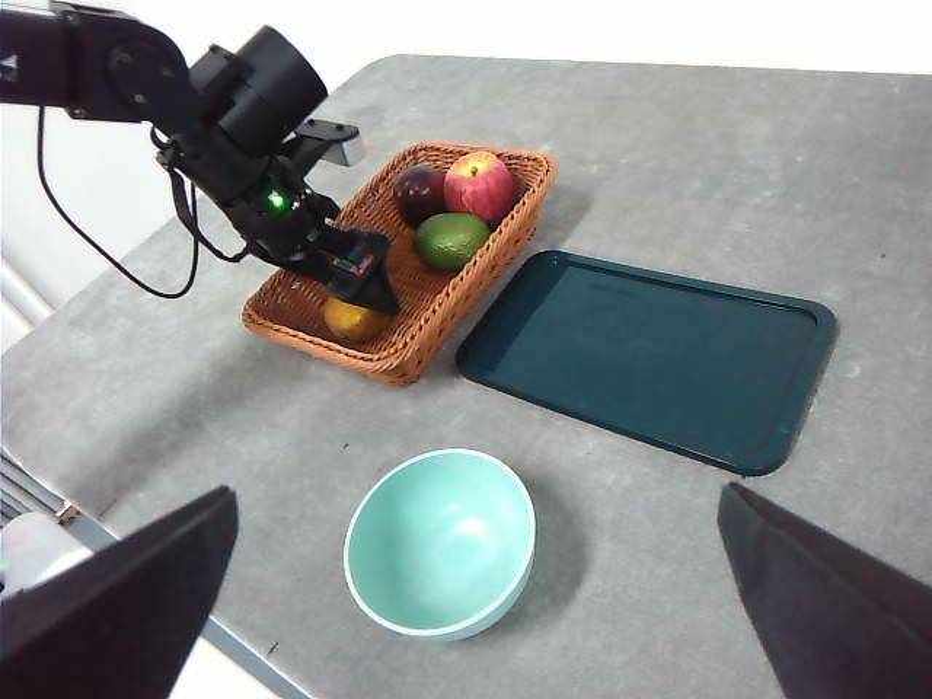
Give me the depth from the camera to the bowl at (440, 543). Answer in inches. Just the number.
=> 18
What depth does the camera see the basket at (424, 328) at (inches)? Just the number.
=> 20
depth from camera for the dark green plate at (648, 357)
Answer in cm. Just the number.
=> 52
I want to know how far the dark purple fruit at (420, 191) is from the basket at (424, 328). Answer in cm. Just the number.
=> 19
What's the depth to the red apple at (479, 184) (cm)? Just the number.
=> 61
